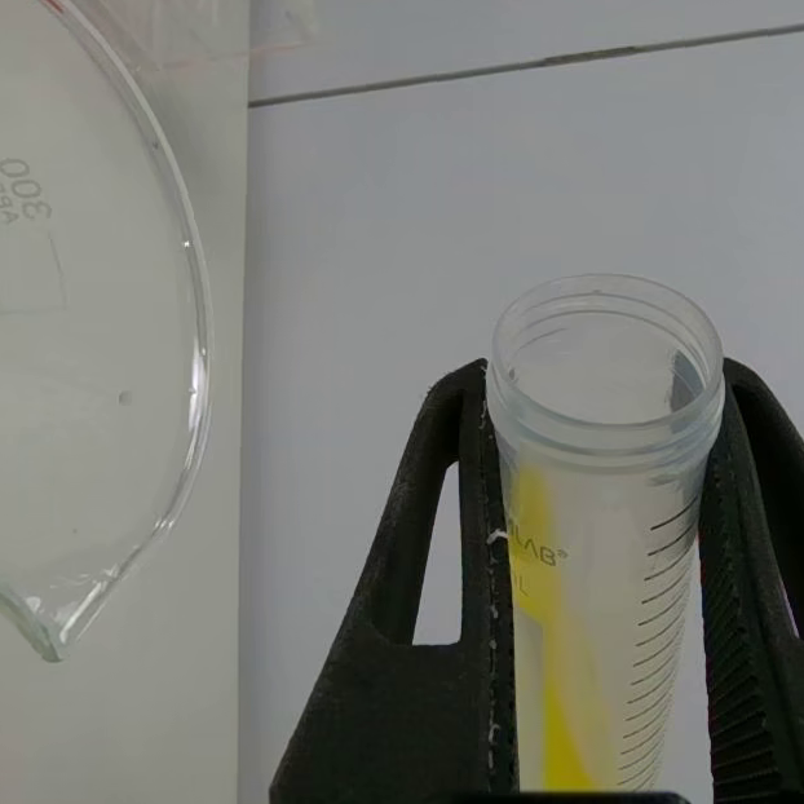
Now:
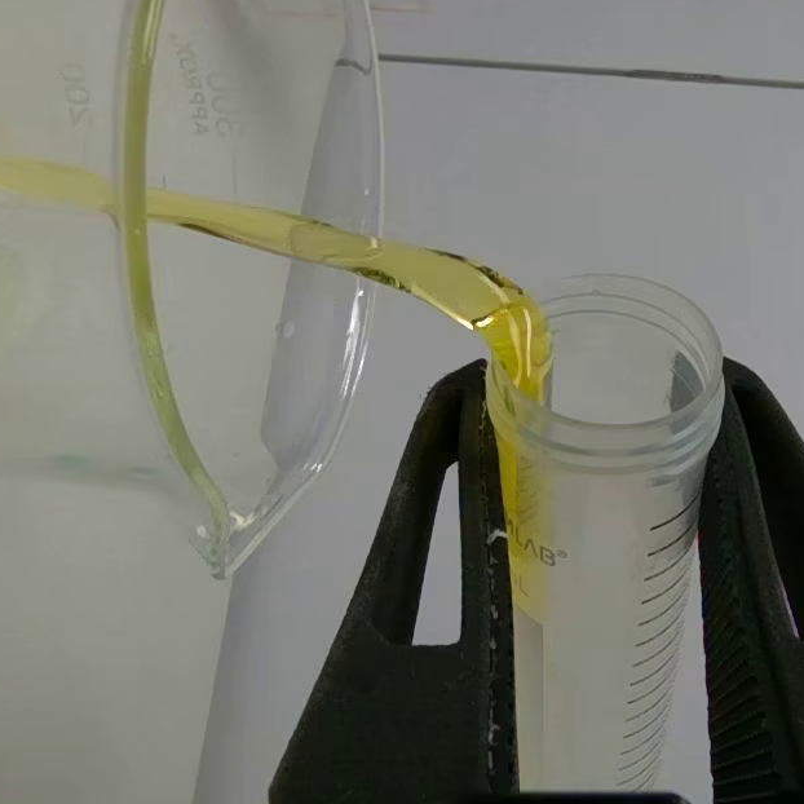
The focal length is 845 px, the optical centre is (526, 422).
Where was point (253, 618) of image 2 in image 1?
[266, 671]
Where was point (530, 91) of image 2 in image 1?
[446, 101]
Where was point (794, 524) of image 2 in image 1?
on the gripper
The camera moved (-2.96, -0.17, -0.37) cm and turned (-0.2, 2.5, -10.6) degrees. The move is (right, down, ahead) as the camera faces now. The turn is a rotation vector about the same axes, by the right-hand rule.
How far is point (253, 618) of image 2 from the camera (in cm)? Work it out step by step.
In image 1: (266, 671)
Lens distortion: small
Without the rotation = (266, 671) rotated by (0.2, -2.5, 10.6) degrees = (184, 615)
Parallax in x = 184 - 253 = -69 px
Pixels from centre = 184 - 526 = -342 px
Depth = (focal length · move right - pixels from centre · move ahead) / parallax = (845 · (-2.96) - (-342) · (-0.37)) / (-69) = (-2501.2 - 126.54) / (-69) = -2627.74 / (-69) = 38.1 cm
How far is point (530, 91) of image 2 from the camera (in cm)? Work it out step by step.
In image 1: (446, 101)
Lens distortion: small
Without the rotation = (446, 101) rotated by (0.2, -2.5, 10.6) degrees = (470, 84)
Parallax in x = 470 - 530 = -60 px
Pixels from centre = 470 - 526 = -56 px
Depth = (focal length · move right - pixels from centre · move ahead) / parallax = (845 · (-2.96) - (-56) · (-0.37)) / (-60) = (-2501.2 - 20.72) / (-60) = -2521.92 / (-60) = 42.0 cm
